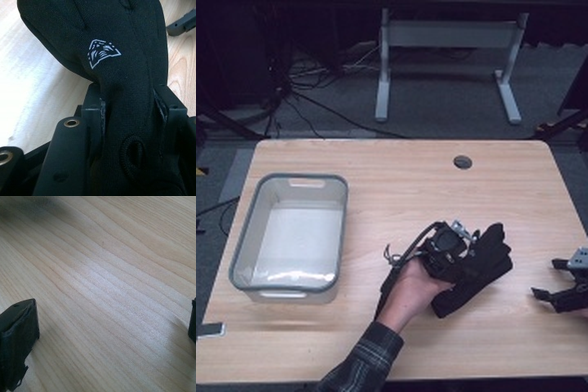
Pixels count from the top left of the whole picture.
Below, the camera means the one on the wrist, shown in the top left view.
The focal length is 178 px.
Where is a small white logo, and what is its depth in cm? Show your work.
Position in the image: (102, 51)
Edge pixels: (89, 56), (113, 44)
Size in the image = √((113 - 89)² + (56 - 44)²) = 27 px
Actual size ≈ 1.4 cm
Depth = focal length × actual size / size in the image = 178 × 1.4 / 27 = 9.2 cm
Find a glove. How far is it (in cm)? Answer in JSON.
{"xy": [125, 61], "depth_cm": 9.2}
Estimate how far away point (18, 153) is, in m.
0.061
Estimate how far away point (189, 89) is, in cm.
20.2
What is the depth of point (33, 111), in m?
0.155
